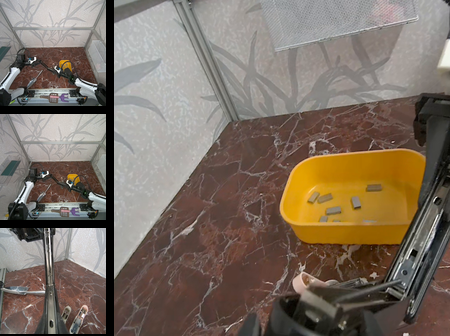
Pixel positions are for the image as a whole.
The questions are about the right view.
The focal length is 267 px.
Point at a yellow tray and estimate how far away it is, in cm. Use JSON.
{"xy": [344, 234], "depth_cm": 40.8}
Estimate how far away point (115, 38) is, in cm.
57.5
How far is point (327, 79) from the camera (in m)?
0.811
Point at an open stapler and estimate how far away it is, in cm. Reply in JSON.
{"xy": [422, 228], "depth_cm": 21.5}
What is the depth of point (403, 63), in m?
0.741
